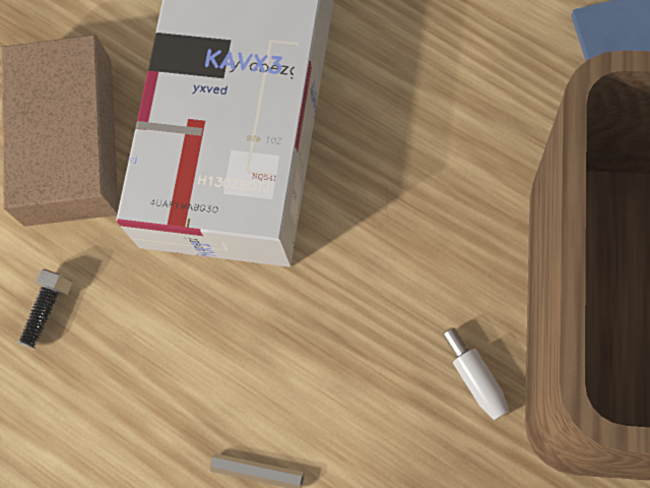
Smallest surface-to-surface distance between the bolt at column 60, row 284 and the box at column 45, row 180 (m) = 0.020
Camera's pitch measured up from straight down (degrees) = 17
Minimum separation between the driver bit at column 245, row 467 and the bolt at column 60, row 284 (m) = 0.079
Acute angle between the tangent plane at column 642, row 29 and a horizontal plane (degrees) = 0
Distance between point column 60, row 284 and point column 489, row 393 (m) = 0.164
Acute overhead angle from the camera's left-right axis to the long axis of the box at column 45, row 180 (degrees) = 84
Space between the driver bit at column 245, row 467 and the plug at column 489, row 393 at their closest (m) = 0.066
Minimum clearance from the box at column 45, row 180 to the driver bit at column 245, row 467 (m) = 0.101
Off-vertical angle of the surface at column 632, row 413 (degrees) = 90
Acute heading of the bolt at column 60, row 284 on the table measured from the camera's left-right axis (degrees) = 71
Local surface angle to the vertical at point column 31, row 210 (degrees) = 0
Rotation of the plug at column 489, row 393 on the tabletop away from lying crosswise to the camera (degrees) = 60
